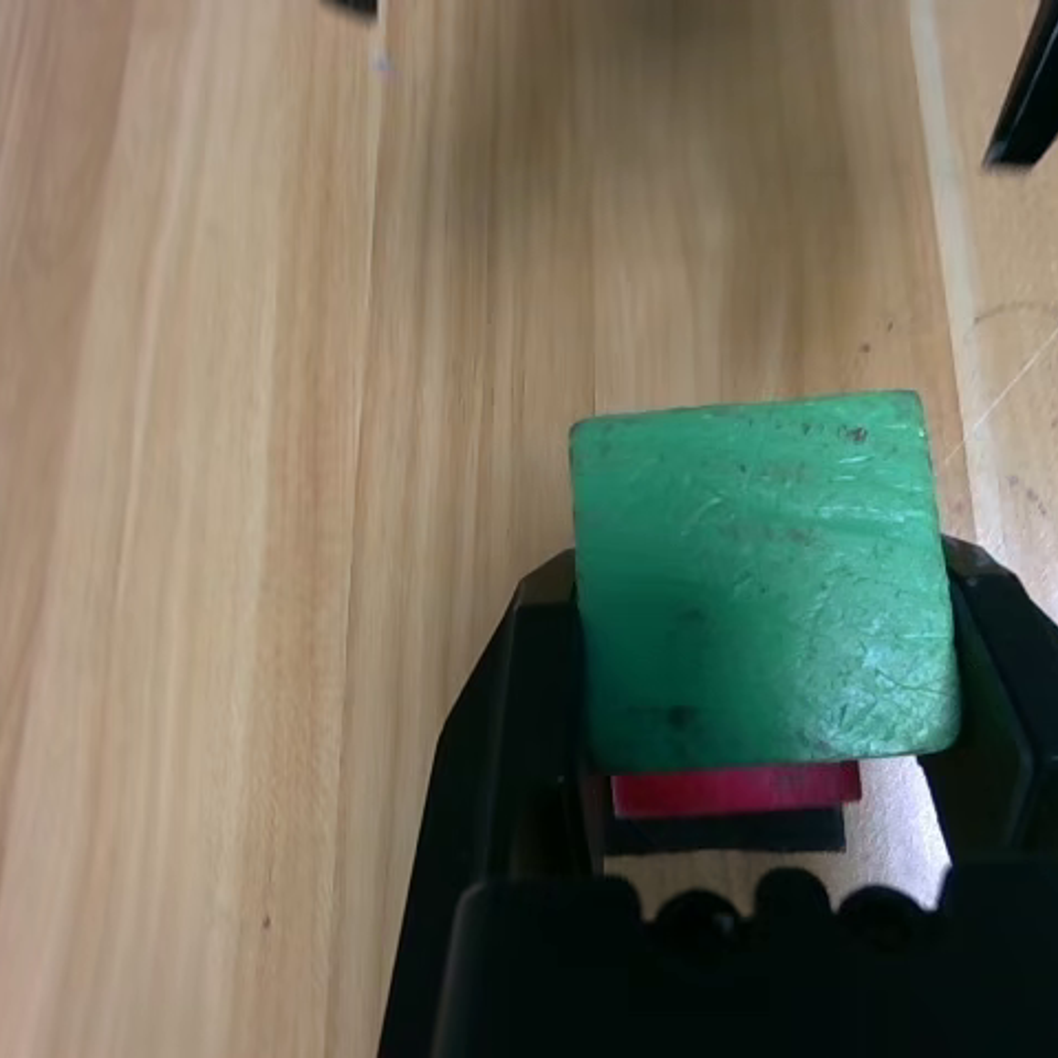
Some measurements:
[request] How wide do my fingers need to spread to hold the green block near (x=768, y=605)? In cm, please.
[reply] 4.2 cm
